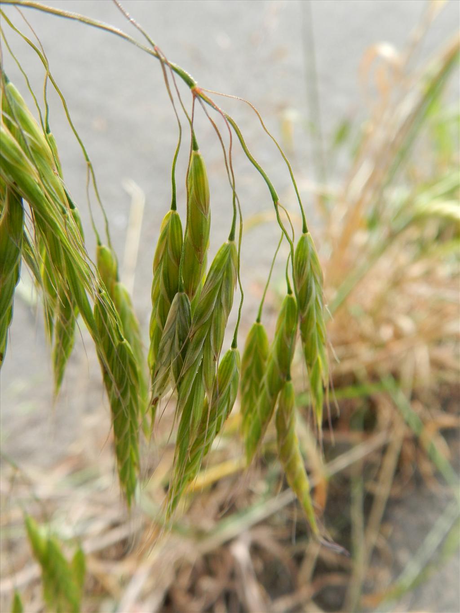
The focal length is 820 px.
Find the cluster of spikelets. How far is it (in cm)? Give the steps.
Position in the image: (191, 330)
Edge pixels: (170, 513), (194, 139)
Size in pixels = sqrt((194 - 170)**2 + (513 - 139)**2) = 375 px
True size ~ 3.4 cm
Distance from the camera = focal length * true size / size in pixels = 820 * 3.4 / 375 = 7.4 cm
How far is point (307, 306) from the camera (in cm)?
7.9
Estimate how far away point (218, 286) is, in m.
0.073
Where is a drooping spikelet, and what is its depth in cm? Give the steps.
Position in the image: (62, 292)
Edge pixels: (51, 134), (57, 394)
Size in pixels = sqrt((57 - 51)**2 + (394 - 134)**2) = 260 px
True size ~ 2.5 cm
Distance from the camera = focal length * true size / size in pixels = 820 * 2.5 / 260 = 7.9 cm
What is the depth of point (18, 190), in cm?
6.3
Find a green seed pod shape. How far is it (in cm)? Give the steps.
Position in the image: (120, 393)
Edge pixels: (102, 293), (129, 505)
Size in pixels = sqrt((129 - 102)**2 + (505 - 293)**2) = 214 px
True size ~ 2.1 cm
Distance from the camera = focal length * true size / size in pixels = 820 * 2.1 / 214 = 8.0 cm
